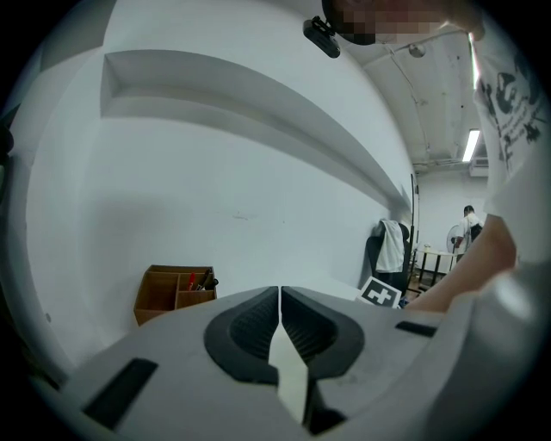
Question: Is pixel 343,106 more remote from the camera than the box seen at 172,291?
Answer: yes

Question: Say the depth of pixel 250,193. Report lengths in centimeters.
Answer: About 44.0 centimeters.

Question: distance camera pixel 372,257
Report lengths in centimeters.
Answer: 88.0 centimeters.

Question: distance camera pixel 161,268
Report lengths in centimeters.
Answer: I'd estimate 29.3 centimeters.

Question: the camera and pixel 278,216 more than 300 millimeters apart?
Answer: yes

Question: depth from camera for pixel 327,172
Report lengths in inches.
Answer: It's about 25.2 inches away.

